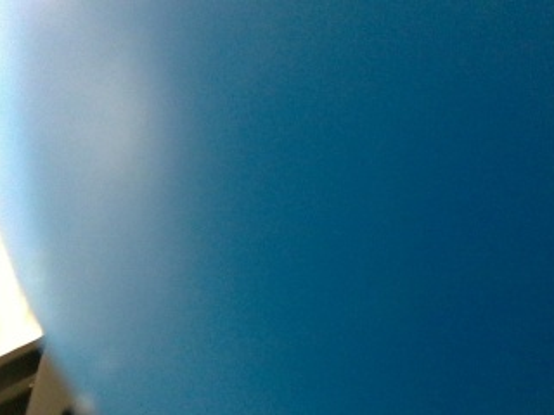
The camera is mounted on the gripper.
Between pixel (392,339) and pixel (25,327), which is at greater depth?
Pixel (25,327).
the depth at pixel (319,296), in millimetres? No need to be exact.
47 mm.
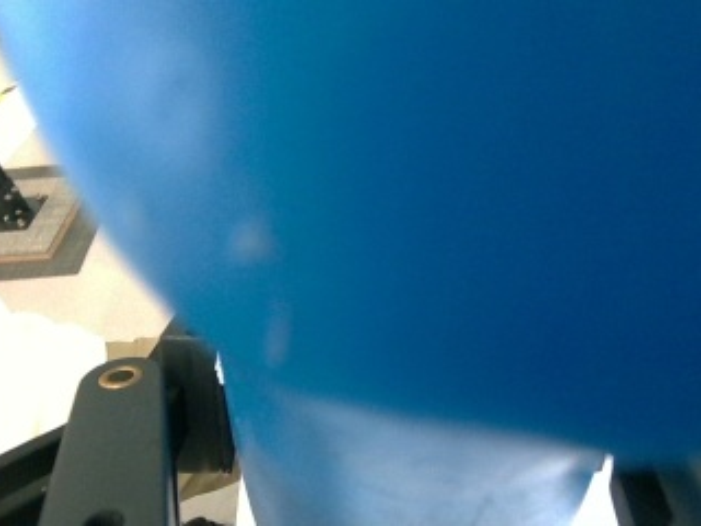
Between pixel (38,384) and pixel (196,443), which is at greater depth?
Pixel (38,384).
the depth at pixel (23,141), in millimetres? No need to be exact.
1951 mm.
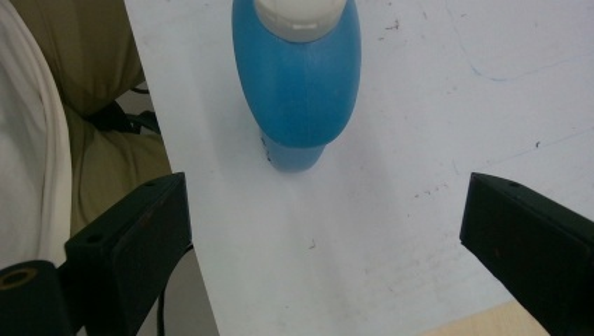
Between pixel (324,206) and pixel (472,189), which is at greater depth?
Pixel (324,206).
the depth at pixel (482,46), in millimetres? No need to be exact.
297 mm.
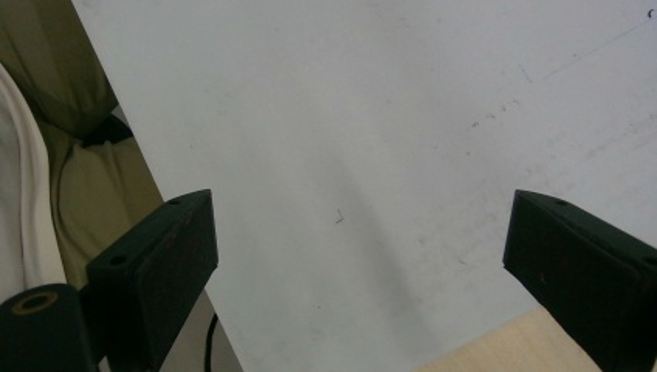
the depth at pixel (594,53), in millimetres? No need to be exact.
213 mm.
